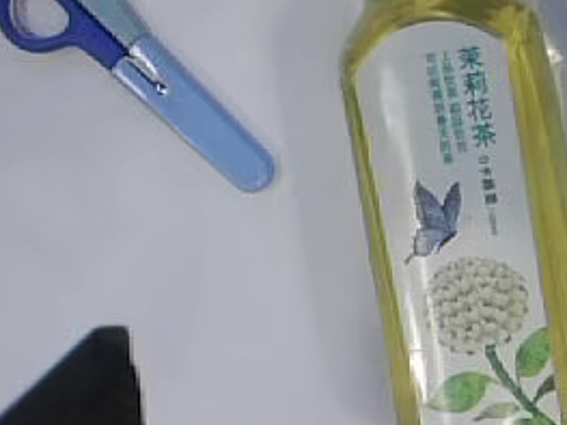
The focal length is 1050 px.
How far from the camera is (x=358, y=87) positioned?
0.972 ft

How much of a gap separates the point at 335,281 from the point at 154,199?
0.071 metres

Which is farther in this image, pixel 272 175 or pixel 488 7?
pixel 272 175

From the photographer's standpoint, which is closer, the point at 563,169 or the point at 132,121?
the point at 563,169

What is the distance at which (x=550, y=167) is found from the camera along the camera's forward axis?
0.285 metres

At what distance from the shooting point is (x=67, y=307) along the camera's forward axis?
385mm

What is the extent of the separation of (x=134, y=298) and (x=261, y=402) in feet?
0.189

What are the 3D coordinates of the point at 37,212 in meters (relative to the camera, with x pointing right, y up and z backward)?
(-0.087, 0.001, -0.390)

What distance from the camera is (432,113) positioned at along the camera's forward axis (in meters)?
0.285

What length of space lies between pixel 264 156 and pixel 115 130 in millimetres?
57

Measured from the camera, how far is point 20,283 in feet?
1.282

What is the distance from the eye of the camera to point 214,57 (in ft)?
1.218

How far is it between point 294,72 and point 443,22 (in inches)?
3.40

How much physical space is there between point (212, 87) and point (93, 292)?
0.083 meters

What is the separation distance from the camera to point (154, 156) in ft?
1.237

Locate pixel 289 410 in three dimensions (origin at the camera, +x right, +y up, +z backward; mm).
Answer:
(3, -66, -361)

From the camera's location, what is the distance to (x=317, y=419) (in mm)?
358

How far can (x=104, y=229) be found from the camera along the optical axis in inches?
15.04

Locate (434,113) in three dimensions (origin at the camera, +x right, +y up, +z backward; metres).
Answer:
(0.041, 0.027, -0.285)

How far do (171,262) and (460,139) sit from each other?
0.430 ft
